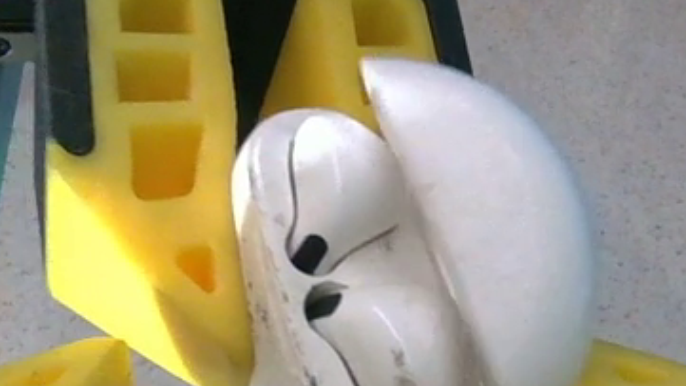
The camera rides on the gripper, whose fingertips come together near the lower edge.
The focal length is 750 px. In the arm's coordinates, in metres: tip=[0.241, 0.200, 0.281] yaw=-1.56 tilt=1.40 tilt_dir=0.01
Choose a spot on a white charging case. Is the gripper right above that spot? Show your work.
White charging case: pixel (472, 206)
Spot straight below the gripper: (333, 375)
Error right in the image ≈ 0.015 m
Error up in the image ≈ 0.006 m
Image right, in the arm's axes = (cos(yaw), sin(yaw)) = (cos(-1.56), sin(-1.56)) = (0.011, -1.000)
Image up, in the arm's axes = (-sin(yaw), cos(yaw)) = (1.000, 0.011)
Move = error right · image right + error up · image up = 0.015 · (0.011, -1.000) + 0.006 · (1.000, 0.011) = (0.006, -0.015) m
Goal = tip + move = (0.241, 0.200) + (0.006, -0.015) = (0.247, 0.185) m
Length of the move = √(0.006² + (-0.015)²) = 0.016 m
Lined up (within 0.02 m)? 0.016 < 0.02, so yes
